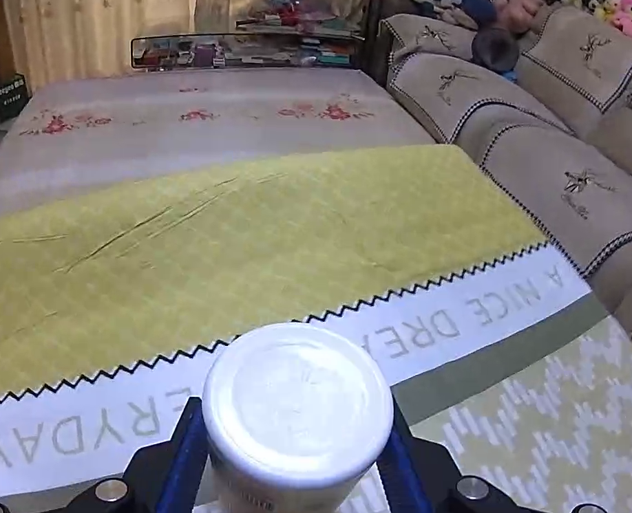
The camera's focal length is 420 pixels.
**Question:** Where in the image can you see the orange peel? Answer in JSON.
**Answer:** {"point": null}

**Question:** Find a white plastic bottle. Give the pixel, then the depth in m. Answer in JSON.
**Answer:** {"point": [297, 410], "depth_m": 0.09}

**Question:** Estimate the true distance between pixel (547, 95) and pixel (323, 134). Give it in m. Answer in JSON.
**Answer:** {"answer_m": 1.05}

